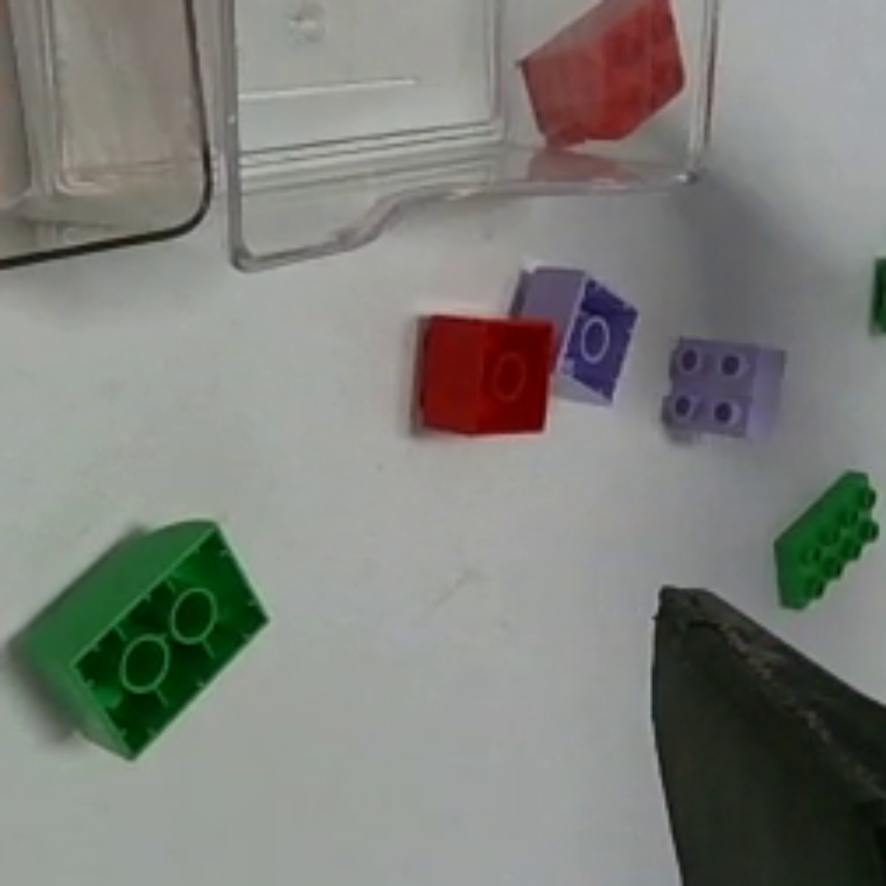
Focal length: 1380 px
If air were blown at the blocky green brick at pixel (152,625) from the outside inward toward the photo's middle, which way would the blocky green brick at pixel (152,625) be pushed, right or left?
right
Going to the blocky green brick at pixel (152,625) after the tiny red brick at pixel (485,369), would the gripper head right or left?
left
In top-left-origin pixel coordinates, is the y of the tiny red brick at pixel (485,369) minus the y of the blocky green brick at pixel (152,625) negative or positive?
negative
